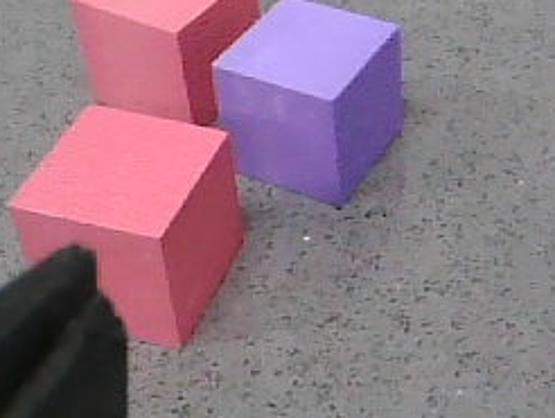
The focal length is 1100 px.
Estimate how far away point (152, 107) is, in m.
0.52
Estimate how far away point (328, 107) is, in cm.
45.0
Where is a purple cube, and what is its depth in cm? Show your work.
Position in the image: (307, 89)
Edges: (284, 187), (330, 7)
Size in pixels = sqrt((330 - 284)^2 + (187 - 7)^2) = 186 px
Real size ≈ 8.2 cm
Distance from the camera = focal length * real size / size in pixels = 1100 * 8.2 / 186 = 48.5 cm
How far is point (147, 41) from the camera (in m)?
0.50
